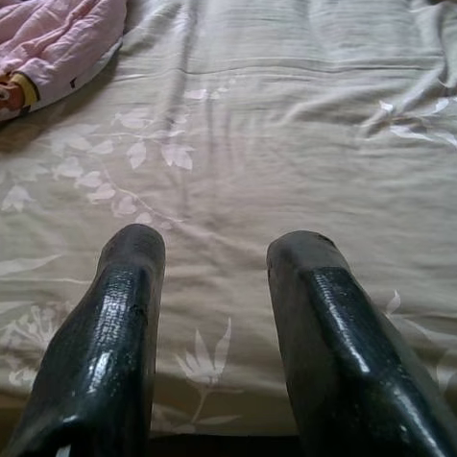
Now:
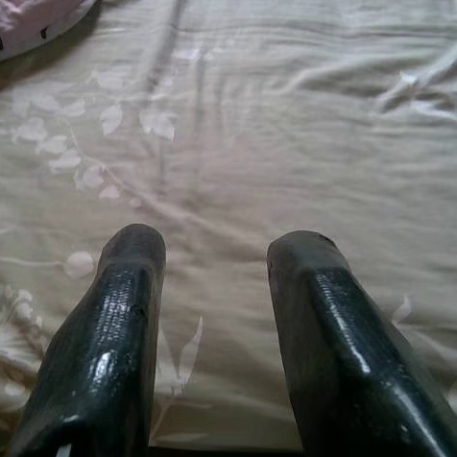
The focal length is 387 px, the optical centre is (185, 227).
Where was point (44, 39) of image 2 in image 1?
[73, 89]
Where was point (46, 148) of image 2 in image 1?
[83, 183]
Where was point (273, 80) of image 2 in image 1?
[272, 113]
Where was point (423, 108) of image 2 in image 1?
[401, 131]
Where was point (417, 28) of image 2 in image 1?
[391, 61]
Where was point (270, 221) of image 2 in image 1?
[279, 235]
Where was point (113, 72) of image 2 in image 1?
[134, 114]
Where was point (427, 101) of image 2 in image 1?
[404, 125]
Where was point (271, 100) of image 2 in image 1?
[272, 131]
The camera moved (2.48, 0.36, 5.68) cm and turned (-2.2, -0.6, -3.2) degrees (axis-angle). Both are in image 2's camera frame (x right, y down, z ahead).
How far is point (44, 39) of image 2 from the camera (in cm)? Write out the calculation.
Match in image 1: (73, 89)
Lens distortion: small
Without the rotation = (73, 89) rotated by (2.2, 0.6, 3.2) degrees = (84, 66)
Shift in x = 84 - 44 = 40 px
Pixels from centre = 84 - 185 = -101 px
Depth = (focal length * move right - pixels from centre * move ahead) / shift = (387 * 2.48 - (-101) * 5.68) / 40 = (959.76 - (-573.68)) / 40 = 1533.44 / 40 = 38.3 cm
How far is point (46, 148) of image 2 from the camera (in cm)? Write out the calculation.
Match in image 1: (83, 183)
Lens distortion: small
Without the rotation = (83, 183) rotated by (2.2, 0.6, 3.2) degrees = (90, 162)
Shift in x = 90 - 46 = 44 px
Pixels from centre = 90 - 185 = -95 px
Depth = (focal length * move right - pixels from centre * move ahead) / shift = (387 * 2.48 - (-95) * 5.68) / 44 = (959.76 - (-539.6)) / 44 = 1499.36 / 44 = 34.1 cm
